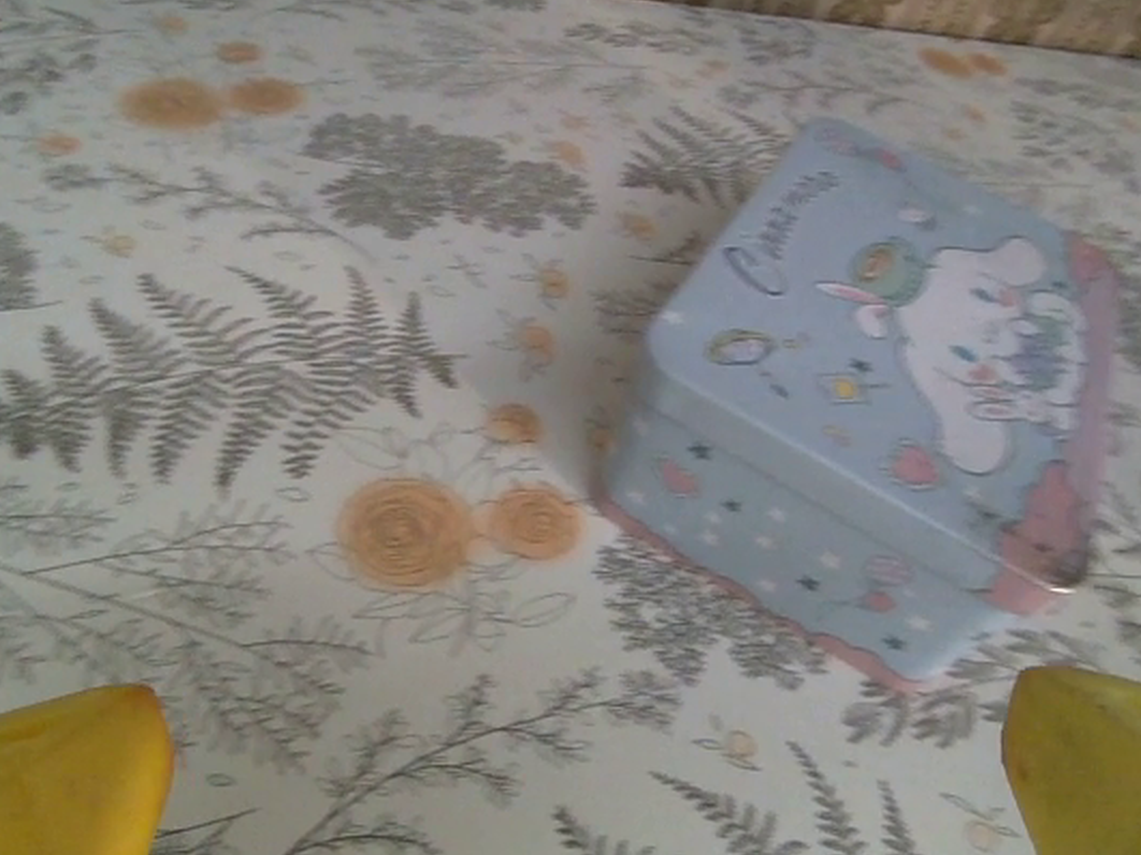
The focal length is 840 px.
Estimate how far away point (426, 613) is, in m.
0.243
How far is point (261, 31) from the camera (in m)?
0.420
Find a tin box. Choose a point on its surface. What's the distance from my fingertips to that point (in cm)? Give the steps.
Where the fingertips would meet: at (584, 719), depth ~ 9.4 cm
Tin box: at (884, 413), depth ~ 22.8 cm
Ahead = object depth - fingertip depth = 22.8 - 9.4 = 13.4 cm
Right of the fingertips ~ 8.4 cm
Down from the fingertips ~ -3.4 cm
Distance = sqrt(ahead**2 + right**2 + down**2) = sqrt(13.4**2 + 8.4**2 + (-3.4)**2) = 16.2 cm
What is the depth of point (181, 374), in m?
0.277
